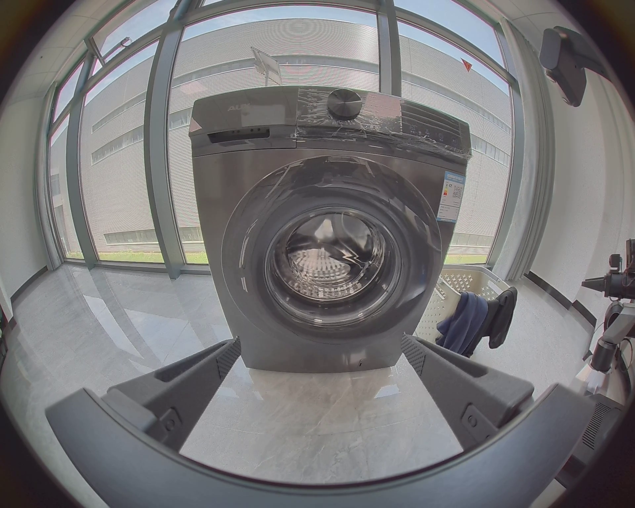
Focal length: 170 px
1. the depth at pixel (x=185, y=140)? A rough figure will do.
Around 82 centimetres.
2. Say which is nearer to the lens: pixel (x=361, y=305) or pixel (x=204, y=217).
Pixel (x=204, y=217).
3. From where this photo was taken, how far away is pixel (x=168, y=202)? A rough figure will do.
Around 94 centimetres.
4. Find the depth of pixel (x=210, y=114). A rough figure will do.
Around 23 centimetres.
